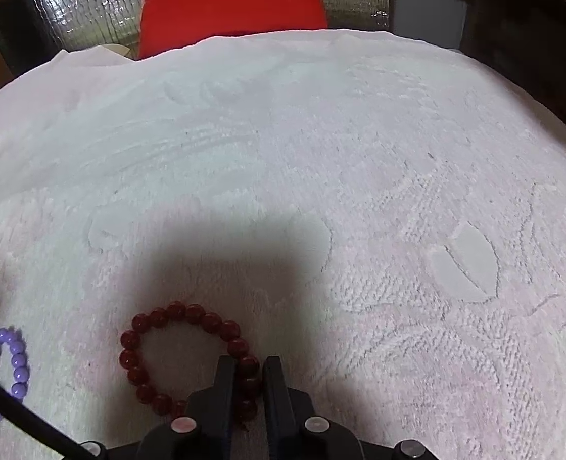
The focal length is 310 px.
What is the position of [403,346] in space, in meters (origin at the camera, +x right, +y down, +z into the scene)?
(0.055, 0.049, 0.126)

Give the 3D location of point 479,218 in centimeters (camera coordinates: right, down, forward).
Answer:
(12.3, -1.3, 16.8)

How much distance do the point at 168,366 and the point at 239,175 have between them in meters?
0.125

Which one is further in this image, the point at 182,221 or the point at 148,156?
the point at 148,156

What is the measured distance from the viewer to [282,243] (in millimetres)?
163

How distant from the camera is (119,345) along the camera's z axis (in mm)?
132

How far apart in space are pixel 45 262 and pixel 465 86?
0.434 m

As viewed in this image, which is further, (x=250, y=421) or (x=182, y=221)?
(x=182, y=221)

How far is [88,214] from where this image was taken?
194 millimetres

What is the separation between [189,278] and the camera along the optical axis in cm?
15.3

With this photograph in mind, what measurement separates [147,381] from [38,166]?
30.2 centimetres

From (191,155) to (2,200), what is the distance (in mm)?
244

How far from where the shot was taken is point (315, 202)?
0.180m

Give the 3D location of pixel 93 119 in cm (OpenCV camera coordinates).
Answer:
(-22.3, -14.7, 31.5)

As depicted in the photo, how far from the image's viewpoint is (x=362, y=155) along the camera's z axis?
20.5 cm

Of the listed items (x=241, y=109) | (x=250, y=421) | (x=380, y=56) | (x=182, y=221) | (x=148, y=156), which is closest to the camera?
(x=250, y=421)

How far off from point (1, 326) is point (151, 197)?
147mm

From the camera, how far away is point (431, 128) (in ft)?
0.743

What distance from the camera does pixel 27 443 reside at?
9.5 centimetres

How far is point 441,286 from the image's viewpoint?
14.2 centimetres

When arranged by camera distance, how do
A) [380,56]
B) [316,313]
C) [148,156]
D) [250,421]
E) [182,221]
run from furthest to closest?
[380,56] > [148,156] > [182,221] > [316,313] > [250,421]

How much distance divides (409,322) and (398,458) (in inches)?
3.09

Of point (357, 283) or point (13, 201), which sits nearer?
point (357, 283)
